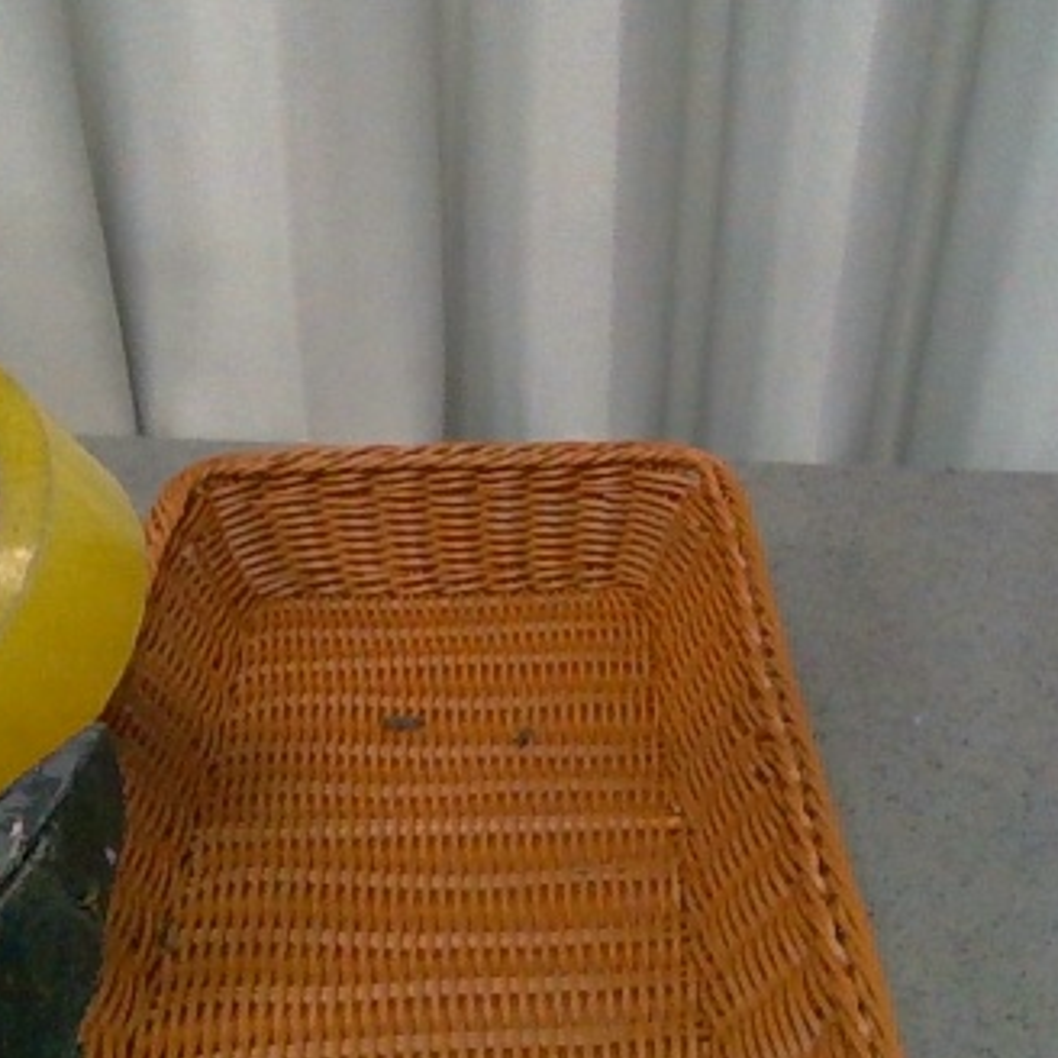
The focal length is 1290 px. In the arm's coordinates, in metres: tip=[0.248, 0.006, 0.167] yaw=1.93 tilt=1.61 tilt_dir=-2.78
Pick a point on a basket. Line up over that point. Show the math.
Basket: at (459, 904)
Spot straight below the gripper: below the picture
Gap right in the picture ≈ -0.035 m
Gap up in the picture ≈ 0.227 m
Picture right, in the arm's axes = (cos(yaw), sin(yaw)) = (cos(1.93), sin(1.93)) = (-0.352, 0.936)
Picture up, in the arm's axes = (-sin(yaw), cos(yaw)) = (-0.936, -0.352)
Move = gap right · picture right + gap up · picture up = -0.035 · (-0.352, 0.936) + 0.227 · (-0.936, -0.352) = (-0.200, -0.113) m
New position = tip + move = (0.248, 0.006) + (-0.200, -0.113) = (0.048, -0.107) m
Length of the move = √((-0.200)² + (-0.113)²) = 0.230 m
Lined up before the move (within 0.02 m)? 0.230 ≥ 0.02, so no
